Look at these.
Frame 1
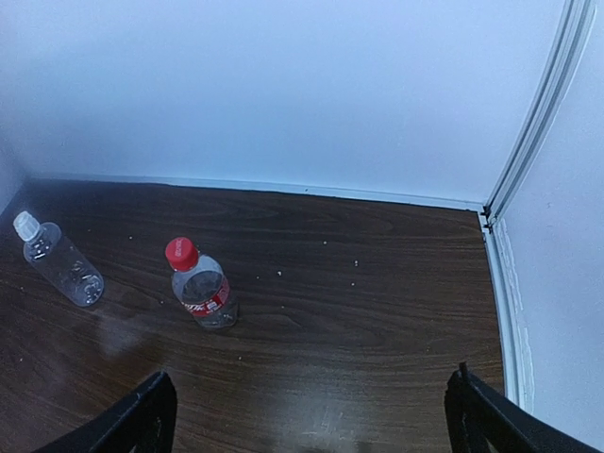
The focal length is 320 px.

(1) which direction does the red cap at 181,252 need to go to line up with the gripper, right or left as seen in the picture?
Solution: right
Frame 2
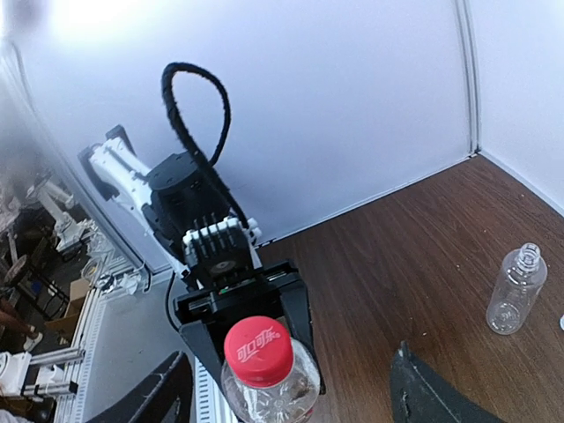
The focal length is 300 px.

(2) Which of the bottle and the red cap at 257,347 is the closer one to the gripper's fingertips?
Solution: red cap
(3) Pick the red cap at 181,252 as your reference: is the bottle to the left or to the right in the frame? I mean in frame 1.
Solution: left
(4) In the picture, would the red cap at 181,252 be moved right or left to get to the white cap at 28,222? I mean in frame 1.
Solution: left
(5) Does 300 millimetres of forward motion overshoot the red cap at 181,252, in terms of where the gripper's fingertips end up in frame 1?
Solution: yes
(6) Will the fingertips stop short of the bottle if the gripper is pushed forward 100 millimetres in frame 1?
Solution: yes
